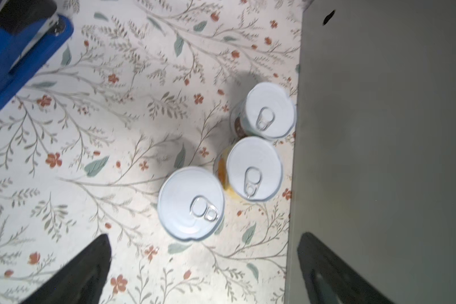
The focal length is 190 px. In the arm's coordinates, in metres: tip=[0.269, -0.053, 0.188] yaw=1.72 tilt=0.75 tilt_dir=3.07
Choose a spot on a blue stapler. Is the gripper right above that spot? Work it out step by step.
Blue stapler: pixel (30, 31)
Where the gripper would land: (180, 216)
Error right in the image ≈ -0.184 m
Error up in the image ≈ 0.200 m
Image right, in the arm's axes = (cos(yaw), sin(yaw)) = (cos(1.72), sin(1.72)) = (-0.149, 0.989)
Image up, in the arm's axes = (-sin(yaw), cos(yaw)) = (-0.989, -0.149)
Move = error right × image right + error up × image up = -0.184 × (-0.149, 0.989) + 0.200 × (-0.989, -0.149) = (-0.170, -0.212) m
Target = tip + move = (0.269, -0.053) + (-0.170, -0.212) = (0.099, -0.265) m
Distance to move = √((-0.170)² + (-0.212)²) = 0.272 m
Lined up (within 0.02 m)? 0.272 ≥ 0.02, so no
